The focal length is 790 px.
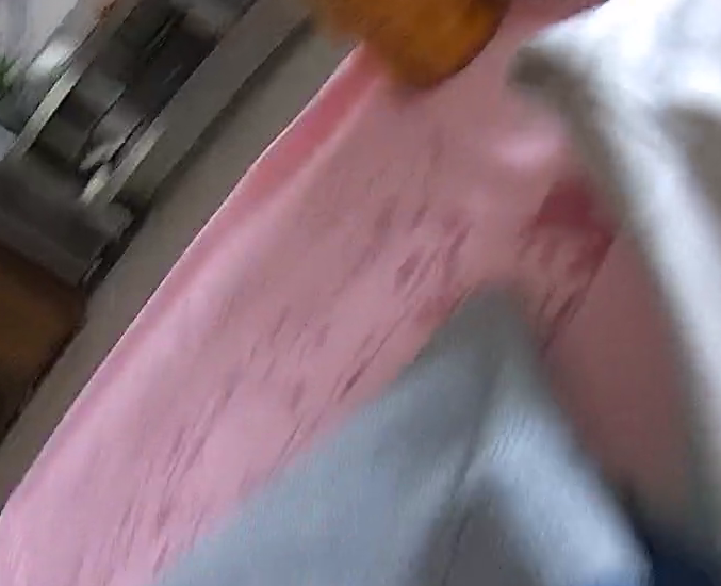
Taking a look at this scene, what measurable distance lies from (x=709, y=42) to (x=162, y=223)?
212.5cm

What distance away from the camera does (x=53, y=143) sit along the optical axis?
2.296 m

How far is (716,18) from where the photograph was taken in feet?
0.706

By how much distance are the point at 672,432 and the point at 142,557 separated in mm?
317

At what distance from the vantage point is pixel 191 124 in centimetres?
235.3

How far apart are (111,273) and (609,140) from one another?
7.683 ft

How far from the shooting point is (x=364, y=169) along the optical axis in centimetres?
46.9

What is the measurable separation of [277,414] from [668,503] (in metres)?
0.230

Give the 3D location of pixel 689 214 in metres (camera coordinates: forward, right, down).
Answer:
(0.189, 0.082, -0.022)

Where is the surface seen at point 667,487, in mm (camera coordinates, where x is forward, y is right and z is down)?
(198, 83, 50)

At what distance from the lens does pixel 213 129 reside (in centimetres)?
233.8

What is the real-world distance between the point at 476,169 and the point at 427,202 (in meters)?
0.031

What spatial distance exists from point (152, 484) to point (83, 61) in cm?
198.2

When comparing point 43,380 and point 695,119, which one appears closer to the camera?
point 695,119

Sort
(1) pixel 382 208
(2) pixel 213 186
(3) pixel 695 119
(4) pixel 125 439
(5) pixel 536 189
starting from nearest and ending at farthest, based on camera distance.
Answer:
(3) pixel 695 119, (5) pixel 536 189, (1) pixel 382 208, (4) pixel 125 439, (2) pixel 213 186

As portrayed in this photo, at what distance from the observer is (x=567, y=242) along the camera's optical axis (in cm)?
29.4

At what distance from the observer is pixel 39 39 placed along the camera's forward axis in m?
2.201

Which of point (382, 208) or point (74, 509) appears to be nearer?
point (382, 208)

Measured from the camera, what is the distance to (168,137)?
235.1 cm

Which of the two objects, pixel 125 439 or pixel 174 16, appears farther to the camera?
pixel 174 16

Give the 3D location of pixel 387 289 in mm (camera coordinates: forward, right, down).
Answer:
(377, 13, -2)

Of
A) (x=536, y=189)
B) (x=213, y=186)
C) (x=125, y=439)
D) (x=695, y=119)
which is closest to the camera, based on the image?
(x=695, y=119)

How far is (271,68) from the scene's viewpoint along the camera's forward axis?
7.446 feet
